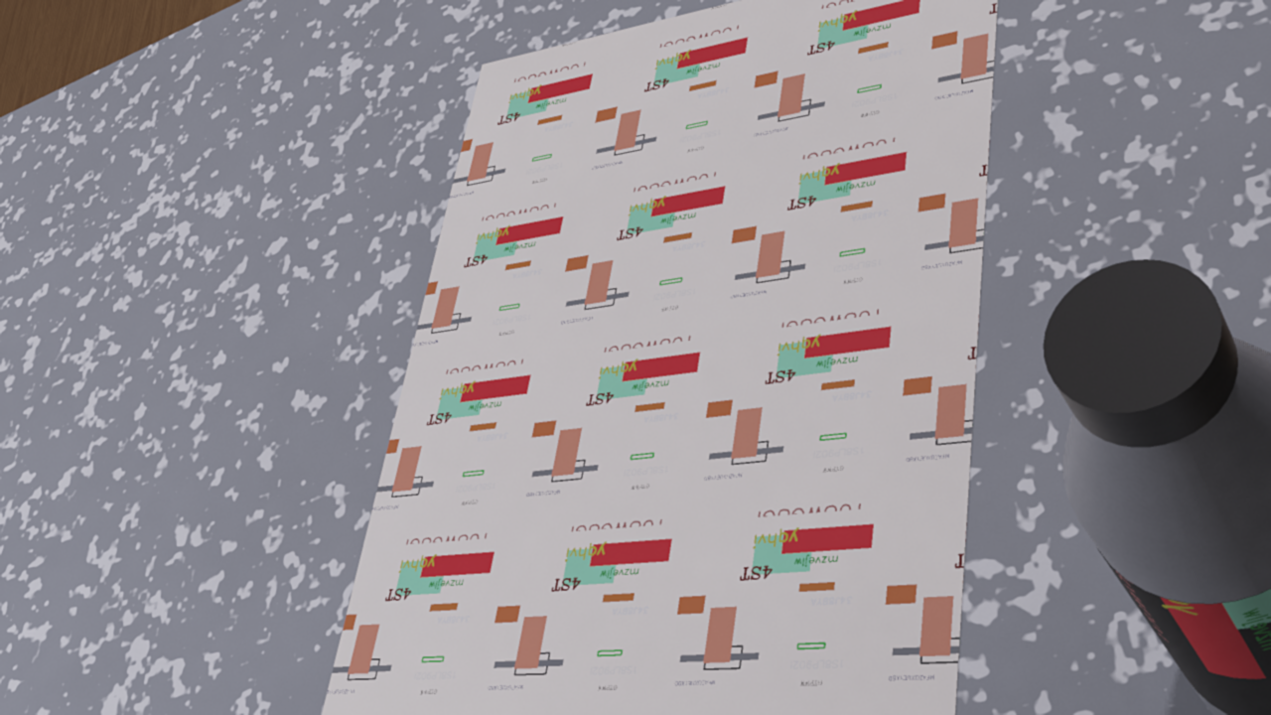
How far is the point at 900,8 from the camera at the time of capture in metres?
0.555

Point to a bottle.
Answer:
(1173, 467)

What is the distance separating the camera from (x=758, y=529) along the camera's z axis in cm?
47.9

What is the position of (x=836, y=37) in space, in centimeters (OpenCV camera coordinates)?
(6.8, -10.9, 56.3)

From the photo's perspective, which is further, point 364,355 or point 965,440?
point 364,355

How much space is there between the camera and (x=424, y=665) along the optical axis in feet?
1.690

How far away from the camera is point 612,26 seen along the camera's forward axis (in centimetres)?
62.4

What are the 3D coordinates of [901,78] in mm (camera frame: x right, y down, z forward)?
(87, -91, 539)

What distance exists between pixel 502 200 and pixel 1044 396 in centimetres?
23.0

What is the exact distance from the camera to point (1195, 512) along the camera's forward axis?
0.293m

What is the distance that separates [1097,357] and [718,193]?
0.282 meters

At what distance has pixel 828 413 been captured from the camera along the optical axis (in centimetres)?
48.7

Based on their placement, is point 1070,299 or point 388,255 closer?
point 1070,299

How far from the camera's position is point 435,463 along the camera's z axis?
1.824 ft

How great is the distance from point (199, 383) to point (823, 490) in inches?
10.95

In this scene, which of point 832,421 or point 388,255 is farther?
point 388,255

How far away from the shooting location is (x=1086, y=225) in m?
0.476

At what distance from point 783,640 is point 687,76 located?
22.3cm
